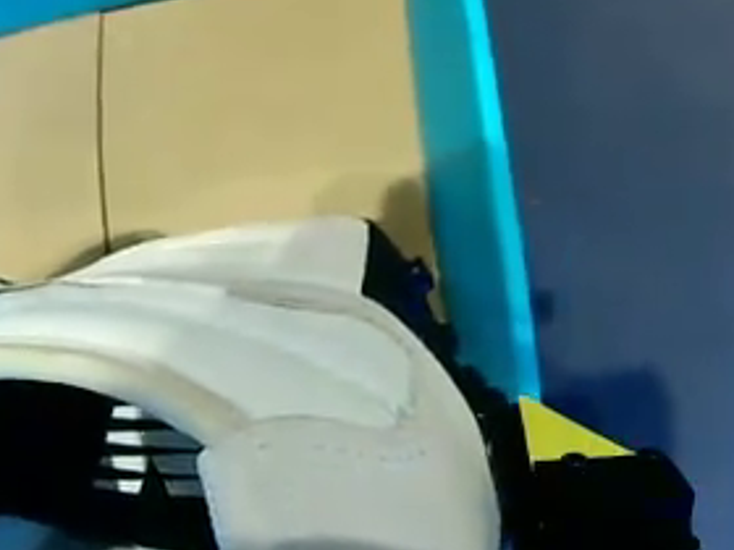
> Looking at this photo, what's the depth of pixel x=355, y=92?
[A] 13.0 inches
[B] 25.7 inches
[A] 13.0 inches
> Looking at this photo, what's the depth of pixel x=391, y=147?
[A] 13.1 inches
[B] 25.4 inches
[A] 13.1 inches
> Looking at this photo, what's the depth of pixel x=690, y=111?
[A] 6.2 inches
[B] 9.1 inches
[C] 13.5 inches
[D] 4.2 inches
[C] 13.5 inches
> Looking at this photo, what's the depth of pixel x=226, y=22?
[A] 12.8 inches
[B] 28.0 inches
[A] 12.8 inches
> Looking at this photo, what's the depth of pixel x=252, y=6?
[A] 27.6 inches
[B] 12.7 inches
[B] 12.7 inches
